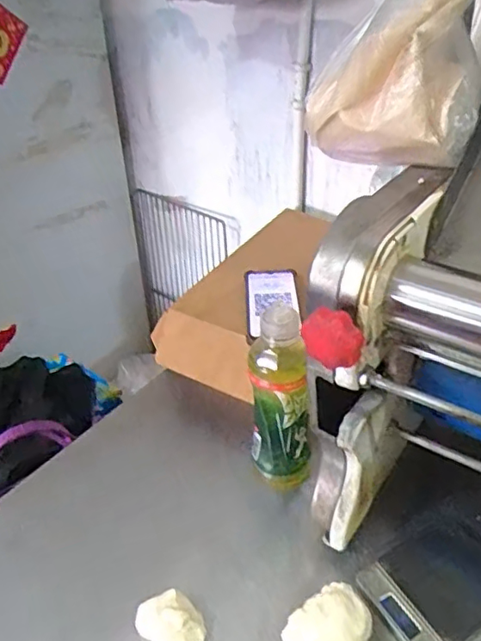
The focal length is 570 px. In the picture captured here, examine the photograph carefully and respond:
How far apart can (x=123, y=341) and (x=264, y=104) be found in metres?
0.764

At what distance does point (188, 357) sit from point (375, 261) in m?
0.445

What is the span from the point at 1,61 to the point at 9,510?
695 mm

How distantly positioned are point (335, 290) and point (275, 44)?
0.753 metres

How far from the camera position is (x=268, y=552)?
0.644m

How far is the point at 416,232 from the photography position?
439 mm

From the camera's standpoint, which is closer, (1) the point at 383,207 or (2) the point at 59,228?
(1) the point at 383,207

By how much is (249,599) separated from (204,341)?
325 mm

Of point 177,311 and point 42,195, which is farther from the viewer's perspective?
point 42,195

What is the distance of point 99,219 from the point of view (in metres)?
1.297

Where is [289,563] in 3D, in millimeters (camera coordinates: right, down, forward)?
(52, 253, 620)

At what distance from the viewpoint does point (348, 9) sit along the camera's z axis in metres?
0.918

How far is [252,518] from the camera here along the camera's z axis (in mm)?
679

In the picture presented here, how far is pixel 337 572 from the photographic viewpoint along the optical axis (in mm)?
592

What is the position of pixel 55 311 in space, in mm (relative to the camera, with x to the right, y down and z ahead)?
(-448, -24, 1407)

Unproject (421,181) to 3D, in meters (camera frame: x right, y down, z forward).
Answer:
(0.162, -0.125, 0.496)

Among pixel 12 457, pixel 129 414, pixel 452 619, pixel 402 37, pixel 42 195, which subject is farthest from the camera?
pixel 42 195

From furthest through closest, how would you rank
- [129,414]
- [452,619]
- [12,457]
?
[12,457] → [129,414] → [452,619]

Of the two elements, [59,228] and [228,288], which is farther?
[59,228]

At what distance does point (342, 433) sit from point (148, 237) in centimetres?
99.9

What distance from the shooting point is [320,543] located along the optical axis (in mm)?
609

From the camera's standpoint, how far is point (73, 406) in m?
1.116

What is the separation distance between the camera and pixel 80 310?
142.2 centimetres
